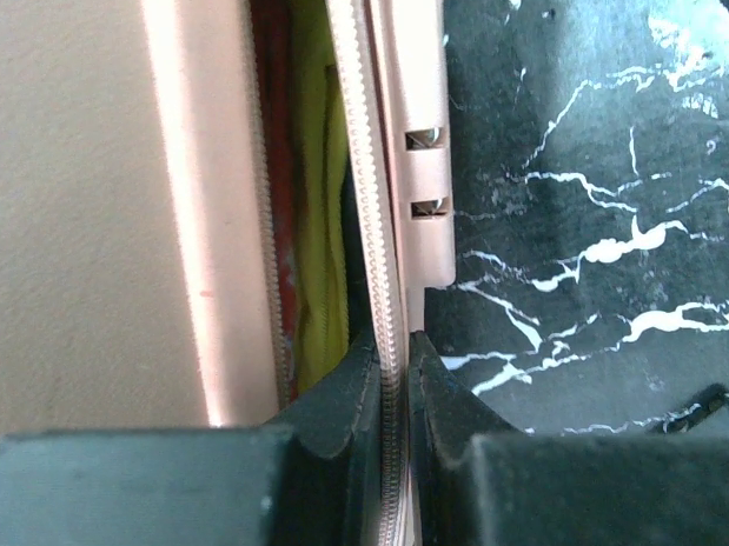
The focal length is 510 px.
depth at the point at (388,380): 11.4 centimeters
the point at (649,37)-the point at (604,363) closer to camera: the point at (649,37)
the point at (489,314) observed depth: 21.5 centimeters
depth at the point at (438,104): 11.4 centimeters
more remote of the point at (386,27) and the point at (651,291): the point at (651,291)
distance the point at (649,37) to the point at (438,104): 9.8 centimeters
